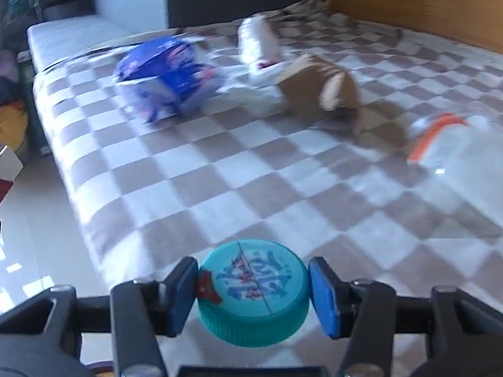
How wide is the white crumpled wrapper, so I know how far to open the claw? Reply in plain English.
That'd be about 2.0 inches.
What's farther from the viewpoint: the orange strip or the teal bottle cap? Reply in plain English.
That's the orange strip.
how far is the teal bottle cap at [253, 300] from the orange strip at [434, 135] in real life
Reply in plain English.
8.3 inches
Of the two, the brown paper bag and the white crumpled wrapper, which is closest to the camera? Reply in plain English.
It's the brown paper bag.
